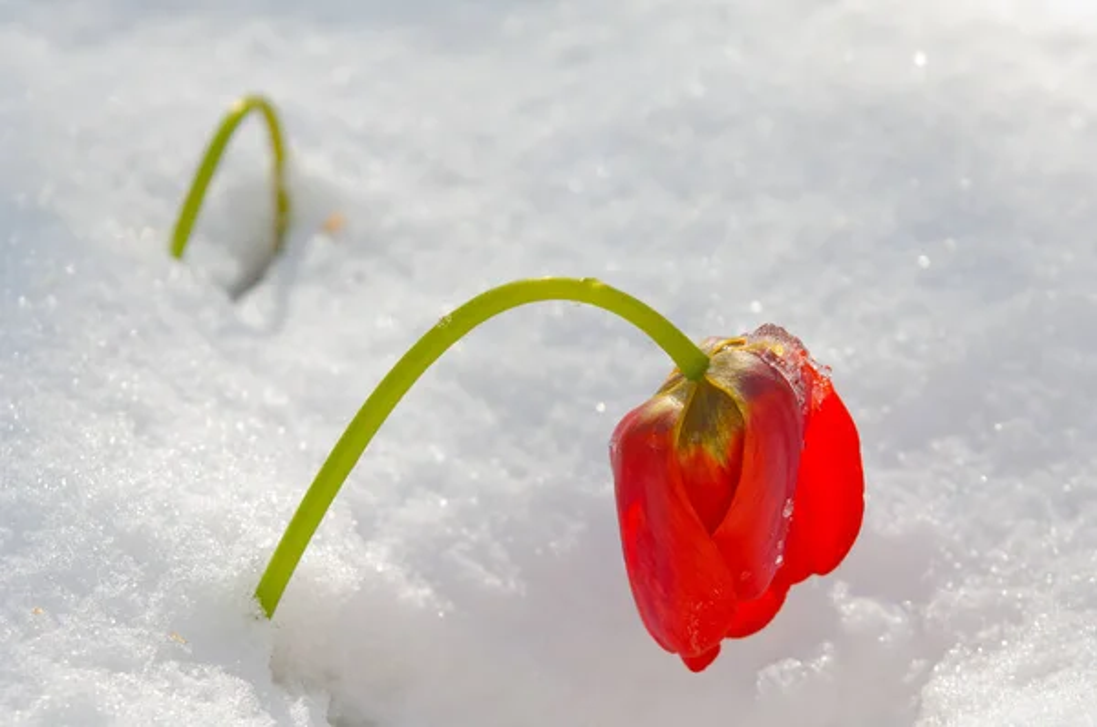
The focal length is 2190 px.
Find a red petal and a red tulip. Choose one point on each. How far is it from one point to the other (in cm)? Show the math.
Red petal: pixel (668, 539), depth ≈ 42.5 cm
Red tulip: pixel (735, 490), depth ≈ 42.7 cm
Difference in the image plane ≈ 1.6 cm
Depth difference = 42.7 - 42.5 = 0.2 cm
Straight-line distance = √(difference in the image plane² + depth difference²) = √(1.6² + 0.2²) = 1.6 cm
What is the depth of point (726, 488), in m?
0.429
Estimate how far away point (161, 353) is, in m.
0.544
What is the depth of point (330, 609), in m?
0.491
